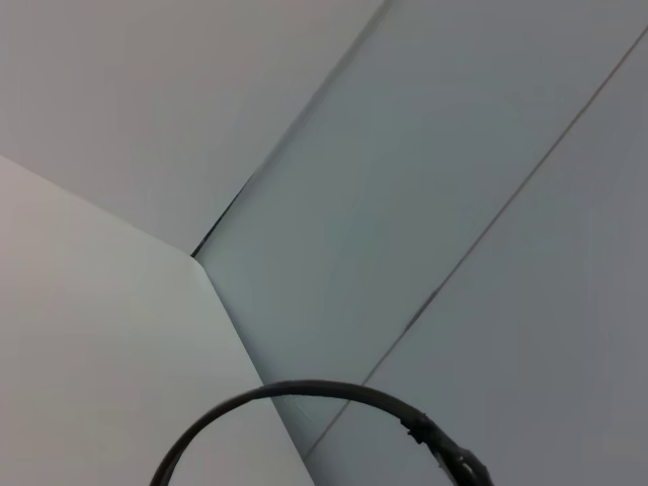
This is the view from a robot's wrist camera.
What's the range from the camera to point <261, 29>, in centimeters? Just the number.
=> 76.1
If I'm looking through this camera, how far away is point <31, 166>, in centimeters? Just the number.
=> 72.5
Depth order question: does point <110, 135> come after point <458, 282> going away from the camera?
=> yes
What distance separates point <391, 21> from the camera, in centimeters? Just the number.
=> 79.3
